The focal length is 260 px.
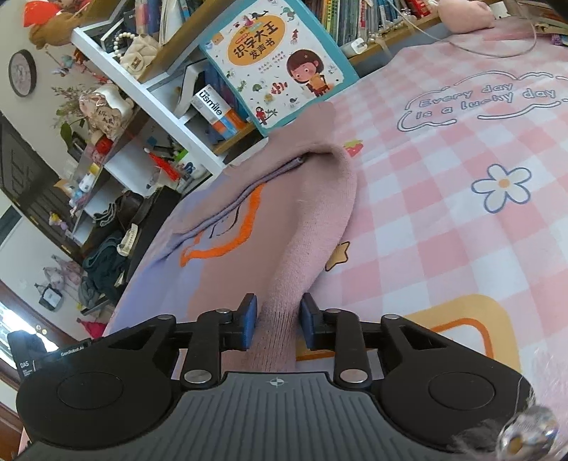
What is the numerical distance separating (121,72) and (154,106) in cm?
13.7

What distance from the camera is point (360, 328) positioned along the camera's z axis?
82mm

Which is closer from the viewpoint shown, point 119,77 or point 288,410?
point 288,410

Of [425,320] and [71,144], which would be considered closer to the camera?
[425,320]

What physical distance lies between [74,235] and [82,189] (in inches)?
21.57

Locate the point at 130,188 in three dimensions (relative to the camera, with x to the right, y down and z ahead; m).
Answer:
(-0.545, -0.181, 0.884)

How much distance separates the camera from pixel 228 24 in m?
0.43

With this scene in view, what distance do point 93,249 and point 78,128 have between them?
697 millimetres

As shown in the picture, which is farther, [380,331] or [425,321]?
[425,321]

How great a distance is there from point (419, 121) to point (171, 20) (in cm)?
56.0

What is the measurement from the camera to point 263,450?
0.04 metres

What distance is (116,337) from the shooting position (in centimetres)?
7.1

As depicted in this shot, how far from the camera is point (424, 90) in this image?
0.24 metres

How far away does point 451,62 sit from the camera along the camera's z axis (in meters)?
0.24

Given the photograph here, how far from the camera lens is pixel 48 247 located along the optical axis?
6.302ft

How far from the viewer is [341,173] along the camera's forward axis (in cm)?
19.8

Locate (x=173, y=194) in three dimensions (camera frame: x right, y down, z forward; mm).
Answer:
(-329, -138, 803)
